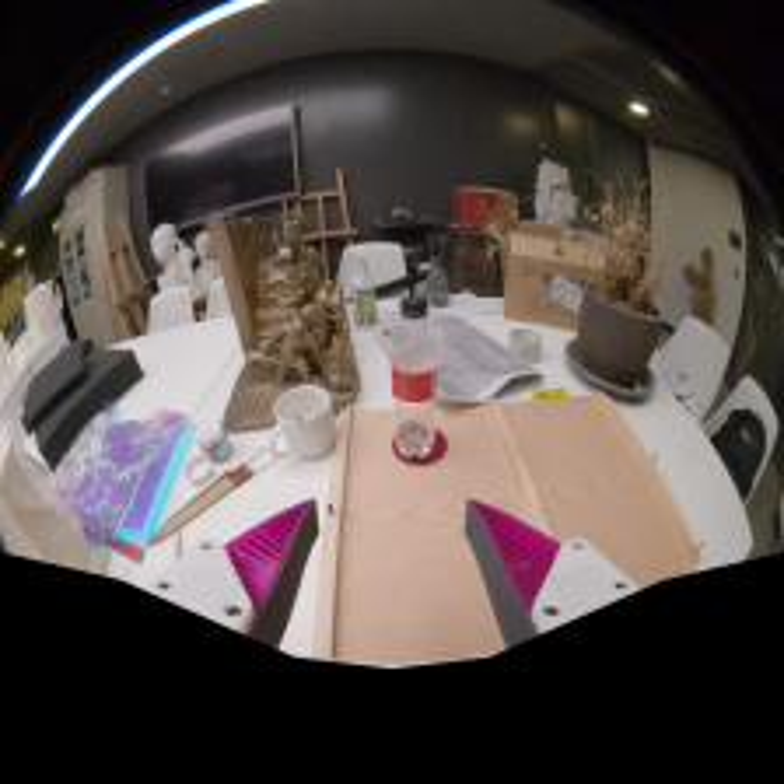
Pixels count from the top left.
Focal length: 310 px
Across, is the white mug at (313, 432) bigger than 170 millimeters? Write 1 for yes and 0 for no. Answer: 0
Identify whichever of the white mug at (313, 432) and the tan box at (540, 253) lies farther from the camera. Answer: The more distant is the tan box.
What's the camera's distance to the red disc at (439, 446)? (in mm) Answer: About 482 millimeters.
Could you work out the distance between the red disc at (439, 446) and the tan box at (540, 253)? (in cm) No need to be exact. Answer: Estimated: 67 centimeters.
